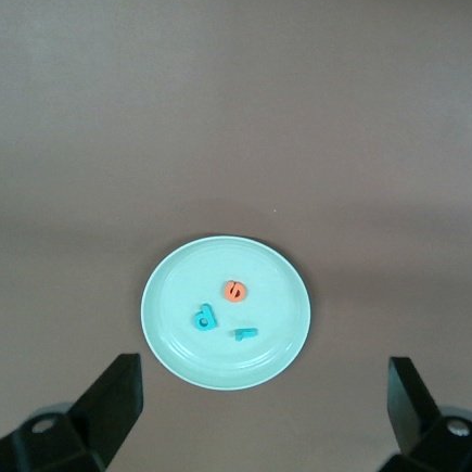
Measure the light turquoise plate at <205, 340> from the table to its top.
~19mm.

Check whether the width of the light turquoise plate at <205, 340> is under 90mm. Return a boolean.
False

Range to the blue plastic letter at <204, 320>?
~513mm.

